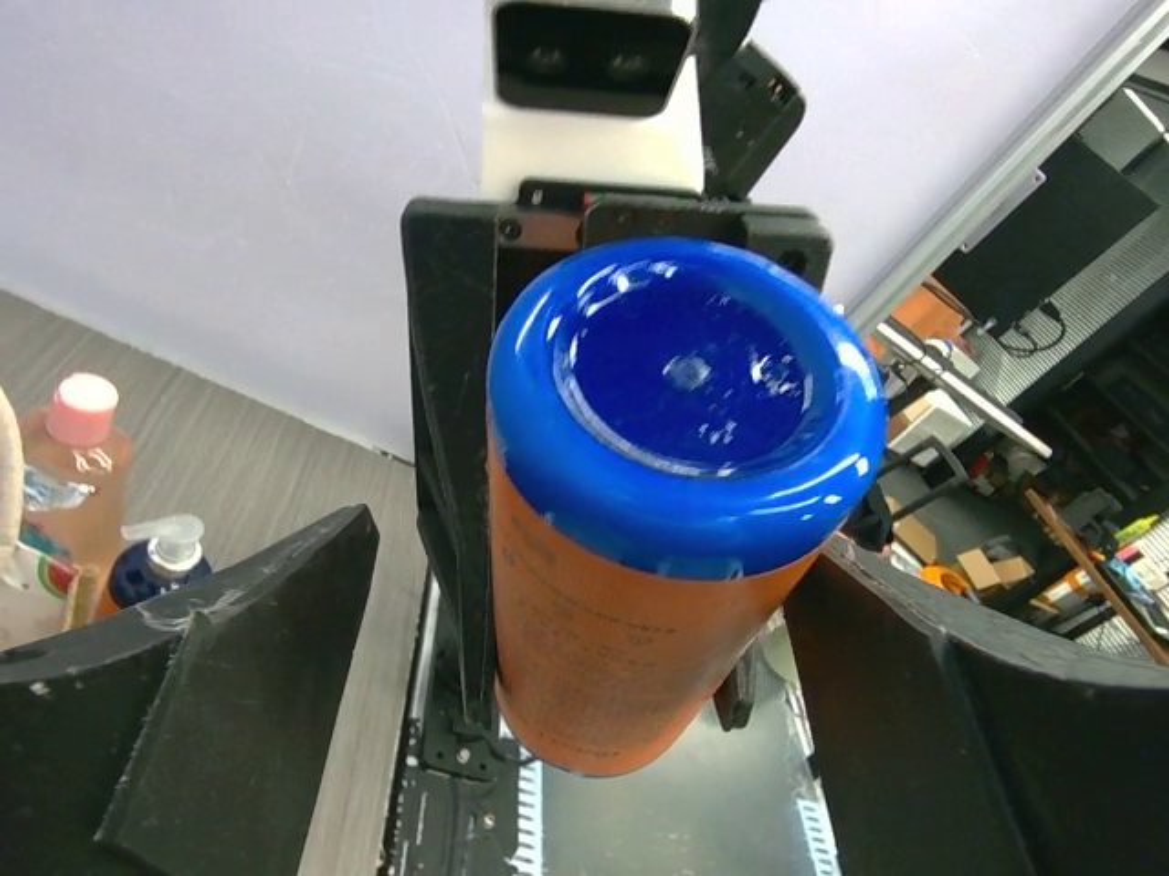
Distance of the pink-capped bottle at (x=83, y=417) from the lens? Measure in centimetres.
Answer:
It's 40.2 centimetres away.
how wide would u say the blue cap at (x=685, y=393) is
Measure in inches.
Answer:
Something like 2.0 inches.
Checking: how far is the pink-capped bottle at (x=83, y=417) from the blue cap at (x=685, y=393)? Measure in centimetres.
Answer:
About 42.9 centimetres, straight-line.
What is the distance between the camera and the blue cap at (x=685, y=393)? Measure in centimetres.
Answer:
I'd estimate 9.3 centimetres.
